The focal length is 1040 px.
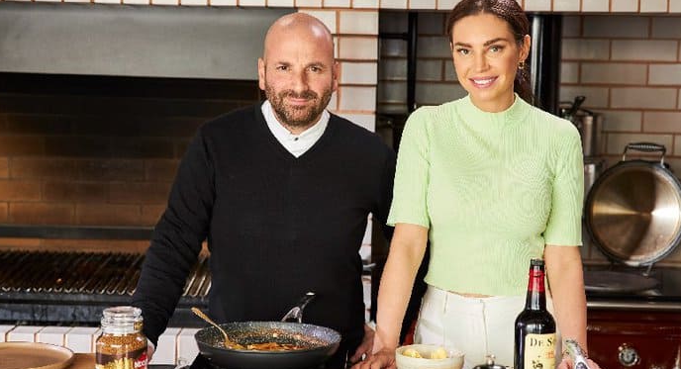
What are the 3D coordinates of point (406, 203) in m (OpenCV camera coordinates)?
(0.16, 0.04, 2.46)

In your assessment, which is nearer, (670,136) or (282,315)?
(282,315)

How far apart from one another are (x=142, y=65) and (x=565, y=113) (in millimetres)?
1693

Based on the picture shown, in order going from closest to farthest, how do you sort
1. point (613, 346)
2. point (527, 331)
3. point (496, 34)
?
point (527, 331) → point (496, 34) → point (613, 346)

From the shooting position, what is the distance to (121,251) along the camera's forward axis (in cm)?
430

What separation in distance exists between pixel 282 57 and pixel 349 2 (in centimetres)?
123

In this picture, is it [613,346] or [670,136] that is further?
[670,136]

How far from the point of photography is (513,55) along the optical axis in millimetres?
2372

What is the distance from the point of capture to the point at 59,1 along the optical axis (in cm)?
375

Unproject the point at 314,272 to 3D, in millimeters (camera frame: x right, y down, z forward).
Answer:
(-67, 226, 2664)

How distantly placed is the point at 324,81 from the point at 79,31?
1.55 metres

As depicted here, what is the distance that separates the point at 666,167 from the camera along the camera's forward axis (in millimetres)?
4360

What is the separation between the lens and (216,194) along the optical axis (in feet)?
8.86

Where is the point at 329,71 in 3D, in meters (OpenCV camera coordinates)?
(-0.03, -0.28, 2.61)

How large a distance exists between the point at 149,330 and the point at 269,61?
727 mm

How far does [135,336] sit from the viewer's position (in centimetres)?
206

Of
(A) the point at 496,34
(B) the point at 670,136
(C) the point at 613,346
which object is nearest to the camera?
(A) the point at 496,34

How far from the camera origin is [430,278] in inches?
99.3

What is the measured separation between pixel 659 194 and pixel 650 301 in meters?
0.75

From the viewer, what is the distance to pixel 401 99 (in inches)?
180

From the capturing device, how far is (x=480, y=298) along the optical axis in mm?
2452

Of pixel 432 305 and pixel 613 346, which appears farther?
pixel 613 346

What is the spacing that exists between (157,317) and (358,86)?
155cm
